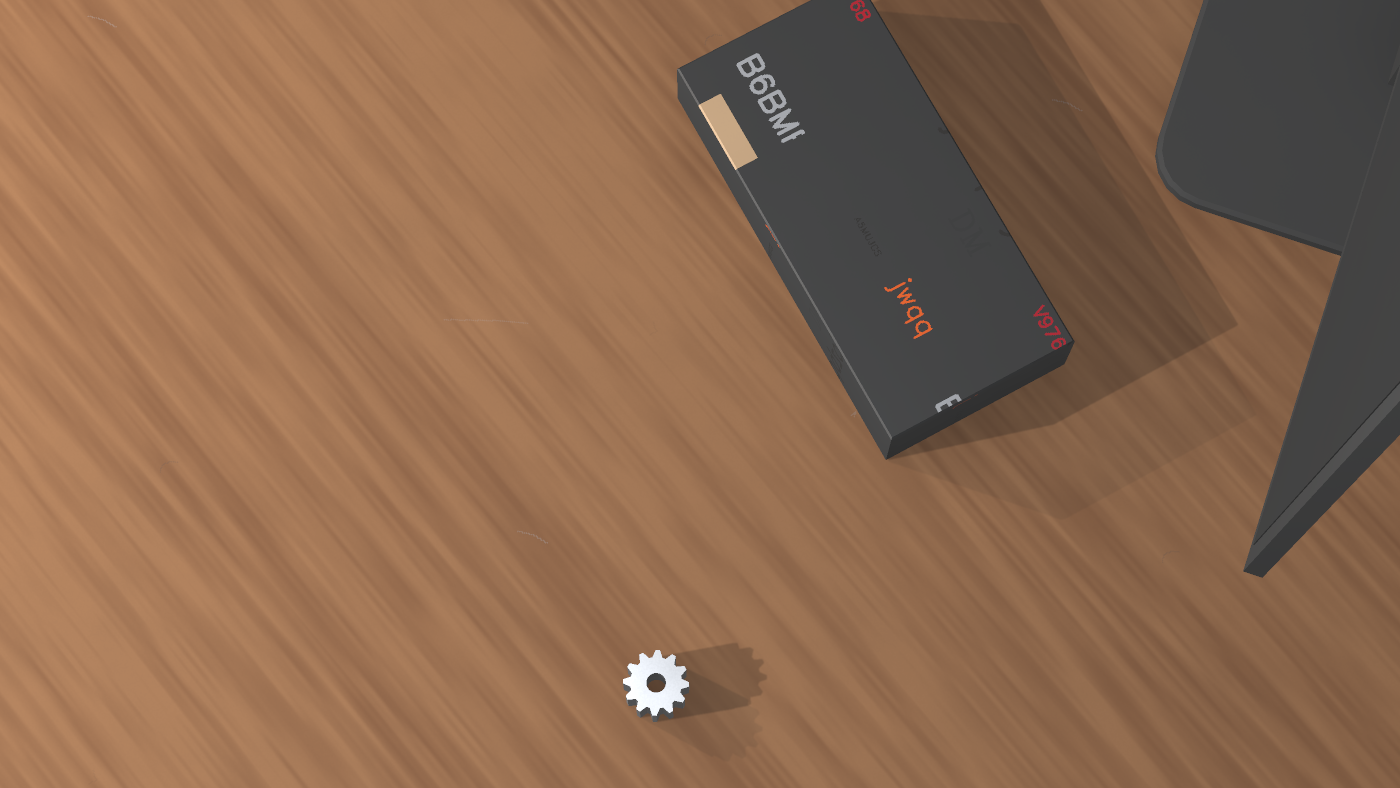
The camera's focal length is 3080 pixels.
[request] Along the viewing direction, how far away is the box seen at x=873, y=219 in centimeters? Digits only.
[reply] 135
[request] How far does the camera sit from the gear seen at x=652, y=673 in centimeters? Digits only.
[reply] 132
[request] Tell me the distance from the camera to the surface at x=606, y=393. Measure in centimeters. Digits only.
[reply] 137
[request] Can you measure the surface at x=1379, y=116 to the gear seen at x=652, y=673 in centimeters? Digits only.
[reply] 42
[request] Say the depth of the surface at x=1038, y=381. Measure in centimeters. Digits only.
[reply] 137
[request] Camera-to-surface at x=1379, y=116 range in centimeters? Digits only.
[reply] 139
